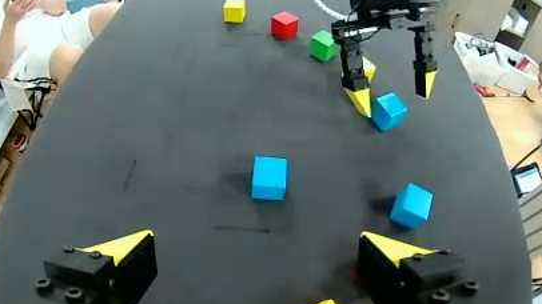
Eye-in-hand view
[request] How wide do my fingers need to spread to hold the blue cube at [271, 168]?
[reply] I'd estimate 0.030 metres.
[request] the depth at the blue cube at [271, 168]?
[reply] Approximately 0.256 metres.
